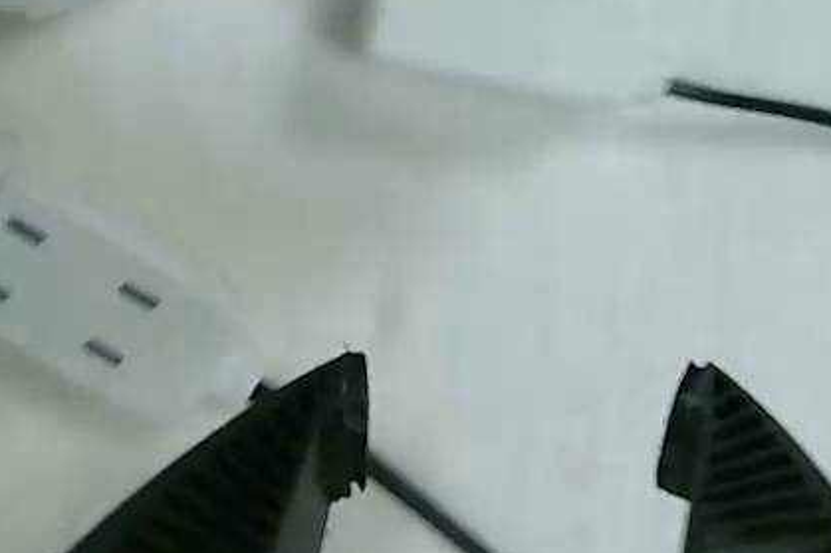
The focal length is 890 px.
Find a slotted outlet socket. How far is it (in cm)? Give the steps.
Location: (86, 306)
Edge pixels: (68, 383), (147, 239)
Size in pixels = sqrt((147 - 68)^2 + (383 - 239)^2) = 164 px
Real size ≈ 3.2 cm
Distance from the camera = focal length * real size / size in pixels = 890 * 3.2 / 164 = 17.4 cm
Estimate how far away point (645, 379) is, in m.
0.187
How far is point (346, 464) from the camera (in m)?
0.124
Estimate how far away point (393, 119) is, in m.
0.182
